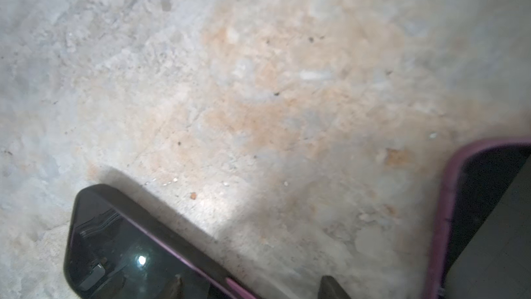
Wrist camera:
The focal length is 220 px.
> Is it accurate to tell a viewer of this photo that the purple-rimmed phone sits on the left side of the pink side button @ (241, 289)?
no
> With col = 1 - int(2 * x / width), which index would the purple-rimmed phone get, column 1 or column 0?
column 0
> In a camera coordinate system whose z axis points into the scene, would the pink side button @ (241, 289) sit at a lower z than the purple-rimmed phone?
no
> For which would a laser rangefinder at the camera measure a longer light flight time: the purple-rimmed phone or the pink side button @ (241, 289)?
the pink side button
